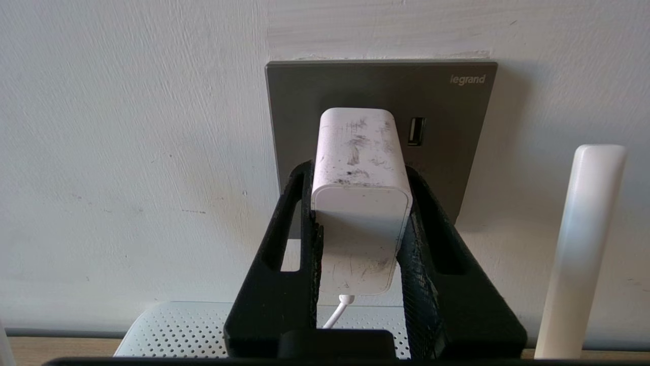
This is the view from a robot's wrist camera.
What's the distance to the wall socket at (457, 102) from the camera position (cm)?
Roughly 13.3 cm.

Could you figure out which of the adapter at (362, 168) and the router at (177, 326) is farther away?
The router.

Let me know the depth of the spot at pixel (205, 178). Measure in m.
Roughly 0.167 m.

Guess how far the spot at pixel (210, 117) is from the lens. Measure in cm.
Roughly 15.0 cm.

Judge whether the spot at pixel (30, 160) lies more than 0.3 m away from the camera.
No.

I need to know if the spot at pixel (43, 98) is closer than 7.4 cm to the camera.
No.

